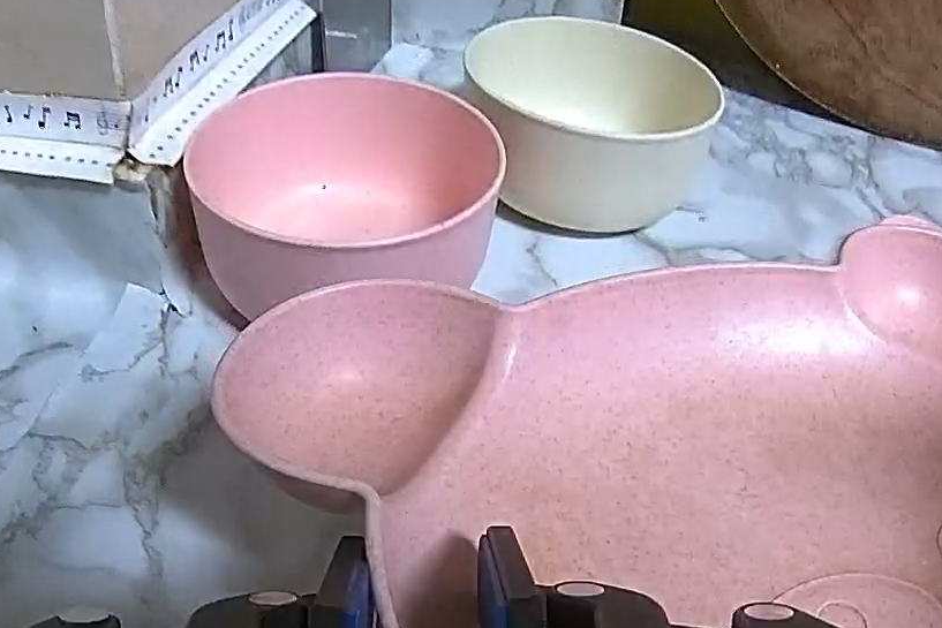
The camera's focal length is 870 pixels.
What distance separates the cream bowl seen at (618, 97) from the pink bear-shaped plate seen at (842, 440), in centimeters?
Straight line: 24.8 centimeters.

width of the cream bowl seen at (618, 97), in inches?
Somewhere near 3.9 inches.

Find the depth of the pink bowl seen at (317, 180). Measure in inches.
Estimated at 13.8 inches.

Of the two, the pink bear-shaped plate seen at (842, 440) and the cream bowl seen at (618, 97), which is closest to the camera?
The pink bear-shaped plate, I think.

